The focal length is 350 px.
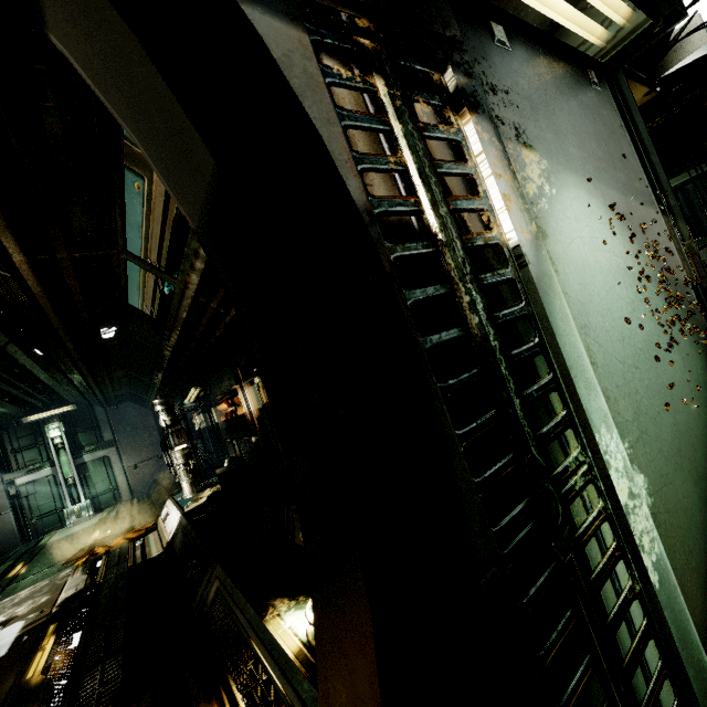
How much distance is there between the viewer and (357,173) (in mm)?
856

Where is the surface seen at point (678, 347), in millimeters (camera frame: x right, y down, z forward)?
(1663, -31, 1807)

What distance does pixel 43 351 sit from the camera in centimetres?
704

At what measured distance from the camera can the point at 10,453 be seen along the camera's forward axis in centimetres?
1342

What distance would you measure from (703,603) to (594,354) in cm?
101

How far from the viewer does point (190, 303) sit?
4.55 meters

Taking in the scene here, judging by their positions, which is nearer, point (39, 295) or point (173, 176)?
point (173, 176)

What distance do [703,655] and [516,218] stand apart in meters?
1.58

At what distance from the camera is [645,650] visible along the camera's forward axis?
1062mm

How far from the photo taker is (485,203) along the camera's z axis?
118 centimetres

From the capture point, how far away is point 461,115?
1222mm

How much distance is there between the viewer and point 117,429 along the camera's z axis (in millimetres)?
15336

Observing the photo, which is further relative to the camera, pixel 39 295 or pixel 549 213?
pixel 39 295

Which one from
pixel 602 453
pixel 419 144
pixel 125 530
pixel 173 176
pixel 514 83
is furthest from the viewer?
pixel 125 530

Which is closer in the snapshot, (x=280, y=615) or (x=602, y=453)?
(x=602, y=453)

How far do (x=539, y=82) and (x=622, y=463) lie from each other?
1.72m

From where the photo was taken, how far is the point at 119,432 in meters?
15.4

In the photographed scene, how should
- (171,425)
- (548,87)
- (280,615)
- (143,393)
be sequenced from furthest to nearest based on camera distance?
(143,393) → (171,425) → (280,615) → (548,87)

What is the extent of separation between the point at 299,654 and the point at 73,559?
29.1ft

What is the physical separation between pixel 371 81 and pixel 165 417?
8.82 meters

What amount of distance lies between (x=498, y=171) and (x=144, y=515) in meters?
12.7

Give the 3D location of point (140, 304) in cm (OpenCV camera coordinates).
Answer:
(-452, -105, 752)

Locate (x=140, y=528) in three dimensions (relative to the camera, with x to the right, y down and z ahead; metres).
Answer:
(-4.97, 4.09, 8.27)
